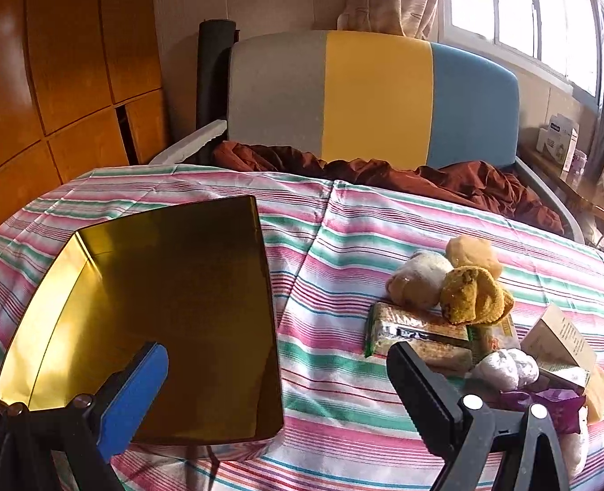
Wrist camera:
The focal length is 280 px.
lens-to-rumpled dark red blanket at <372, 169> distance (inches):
18.7
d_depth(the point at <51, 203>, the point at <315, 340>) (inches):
10.1
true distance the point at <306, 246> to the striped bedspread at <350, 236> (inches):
2.6
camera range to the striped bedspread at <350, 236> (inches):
14.3
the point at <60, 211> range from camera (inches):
18.1
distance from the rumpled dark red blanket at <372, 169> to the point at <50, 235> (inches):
25.7
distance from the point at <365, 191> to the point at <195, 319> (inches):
13.0
